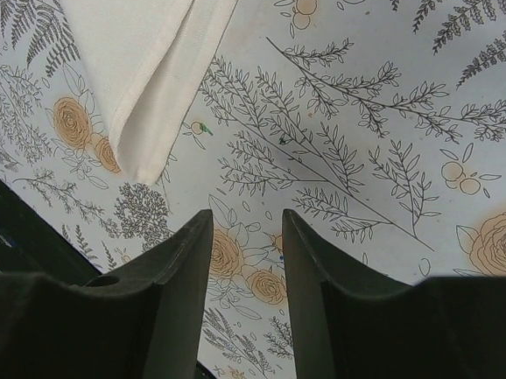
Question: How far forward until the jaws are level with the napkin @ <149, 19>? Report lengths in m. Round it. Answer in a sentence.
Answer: The gripper's remaining advance to be level with the napkin @ <149, 19> is 0.12 m.

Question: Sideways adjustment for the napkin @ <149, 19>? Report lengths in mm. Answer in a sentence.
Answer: Lining my fingers up with the napkin @ <149, 19> takes a sideways move of 59 mm to the left.

